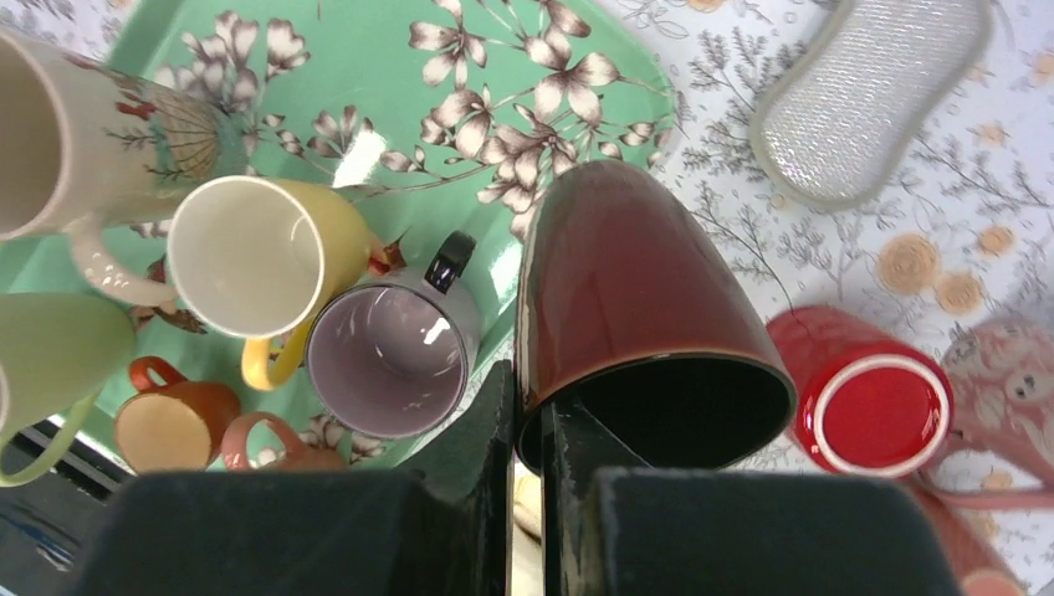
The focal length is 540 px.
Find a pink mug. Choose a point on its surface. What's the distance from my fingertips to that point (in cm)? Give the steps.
Where the fingertips would meet: pixel (529, 370), depth ≈ 14.9 cm
Pink mug: pixel (997, 363), depth ≈ 32.1 cm
Ahead = object depth - fingertip depth = 32.1 - 14.9 = 17.2 cm
Right of the fingertips ≈ 28.2 cm
Down from the fingertips ≈ 1.7 cm
Total distance = √(ahead² + right² + down²) = √(17.2² + 28.2² + 1.7²) = 33.1 cm
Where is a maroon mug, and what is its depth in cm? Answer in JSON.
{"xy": [641, 338], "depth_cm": 10.6}
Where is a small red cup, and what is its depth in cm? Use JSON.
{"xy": [873, 421], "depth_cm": 28.8}
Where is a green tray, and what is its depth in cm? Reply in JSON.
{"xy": [499, 90], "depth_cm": 33.9}
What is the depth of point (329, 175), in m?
0.36
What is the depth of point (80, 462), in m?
0.42
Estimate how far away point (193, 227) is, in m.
0.27
